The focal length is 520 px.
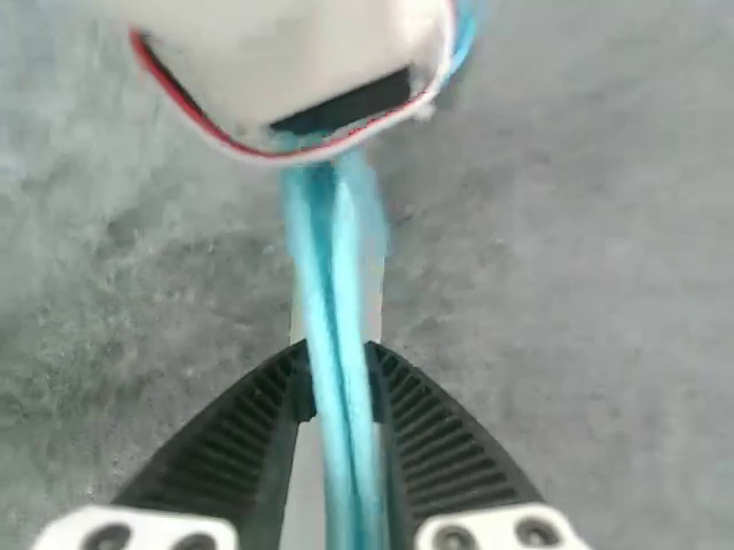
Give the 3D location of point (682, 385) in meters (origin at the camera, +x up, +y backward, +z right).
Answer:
(-0.066, -0.313, 0.183)

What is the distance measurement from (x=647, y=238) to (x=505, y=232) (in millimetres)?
97

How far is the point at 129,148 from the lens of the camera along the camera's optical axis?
23.2 centimetres

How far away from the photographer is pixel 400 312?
0.865 feet

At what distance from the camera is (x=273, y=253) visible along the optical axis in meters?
0.25

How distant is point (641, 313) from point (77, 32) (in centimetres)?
32.7

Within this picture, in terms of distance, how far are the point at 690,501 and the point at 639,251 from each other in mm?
152

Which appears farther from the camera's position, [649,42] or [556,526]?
[649,42]

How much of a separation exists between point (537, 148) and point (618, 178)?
57 mm

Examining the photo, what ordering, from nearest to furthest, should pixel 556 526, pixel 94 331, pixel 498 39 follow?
pixel 556 526 → pixel 94 331 → pixel 498 39

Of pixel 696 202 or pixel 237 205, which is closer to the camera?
pixel 237 205

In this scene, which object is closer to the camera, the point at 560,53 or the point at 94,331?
the point at 94,331

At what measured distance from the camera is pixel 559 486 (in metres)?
0.28

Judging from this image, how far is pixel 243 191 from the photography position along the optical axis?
244 mm

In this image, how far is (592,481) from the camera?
0.945 ft

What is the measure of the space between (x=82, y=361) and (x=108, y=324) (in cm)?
1.8

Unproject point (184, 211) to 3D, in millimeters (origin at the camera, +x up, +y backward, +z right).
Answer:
(29, -236, -89)

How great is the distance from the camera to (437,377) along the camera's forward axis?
0.27m

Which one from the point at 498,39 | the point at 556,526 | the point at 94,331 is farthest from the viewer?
the point at 498,39

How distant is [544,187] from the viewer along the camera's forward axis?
0.29 metres

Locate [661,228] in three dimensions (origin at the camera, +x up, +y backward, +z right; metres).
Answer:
(0.029, -0.317, 0.172)

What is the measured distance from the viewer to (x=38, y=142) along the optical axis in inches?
8.73

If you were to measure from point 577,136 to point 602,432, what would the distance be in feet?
0.56
